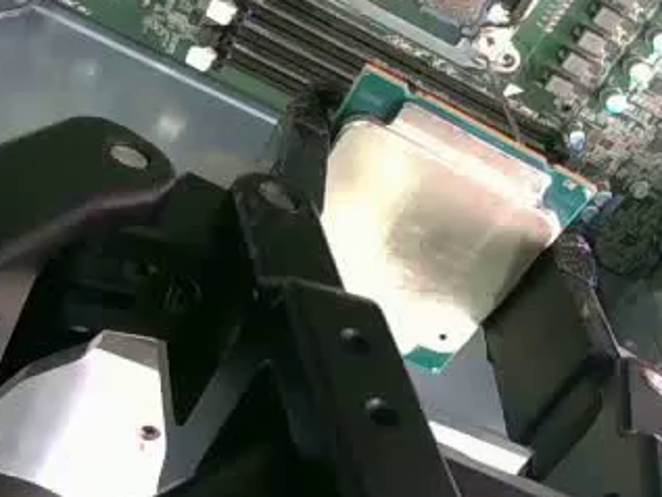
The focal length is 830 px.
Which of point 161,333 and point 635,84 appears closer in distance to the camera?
point 161,333

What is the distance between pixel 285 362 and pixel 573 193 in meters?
0.090

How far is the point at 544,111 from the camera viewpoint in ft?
1.088

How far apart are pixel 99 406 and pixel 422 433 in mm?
363

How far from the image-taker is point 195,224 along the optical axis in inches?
4.41

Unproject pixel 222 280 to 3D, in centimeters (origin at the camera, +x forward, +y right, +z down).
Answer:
(10.7, -1.4, 0.4)

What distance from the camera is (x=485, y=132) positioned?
0.157 metres

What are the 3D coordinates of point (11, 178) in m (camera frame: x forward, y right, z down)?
(0.093, -0.035, -0.008)

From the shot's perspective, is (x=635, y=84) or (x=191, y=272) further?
(x=635, y=84)

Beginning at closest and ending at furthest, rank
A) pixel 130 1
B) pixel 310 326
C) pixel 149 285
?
pixel 310 326
pixel 149 285
pixel 130 1

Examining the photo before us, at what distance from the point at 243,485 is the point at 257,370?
0.020 meters

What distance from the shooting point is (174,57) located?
1.089ft

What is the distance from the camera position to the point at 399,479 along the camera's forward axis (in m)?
0.072

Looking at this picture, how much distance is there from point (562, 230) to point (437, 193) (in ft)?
0.093

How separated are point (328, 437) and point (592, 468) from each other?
48 millimetres

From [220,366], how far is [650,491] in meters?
0.052

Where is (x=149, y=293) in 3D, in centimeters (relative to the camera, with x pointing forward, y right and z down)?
(11.0, -2.4, 0.6)

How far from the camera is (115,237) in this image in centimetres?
10.3

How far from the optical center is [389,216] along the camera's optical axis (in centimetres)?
14.3

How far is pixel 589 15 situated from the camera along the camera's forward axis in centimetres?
30.6

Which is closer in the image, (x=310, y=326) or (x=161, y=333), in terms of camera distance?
(x=310, y=326)

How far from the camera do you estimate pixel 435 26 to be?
1.031 ft

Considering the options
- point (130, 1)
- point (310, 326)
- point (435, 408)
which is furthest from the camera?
point (130, 1)
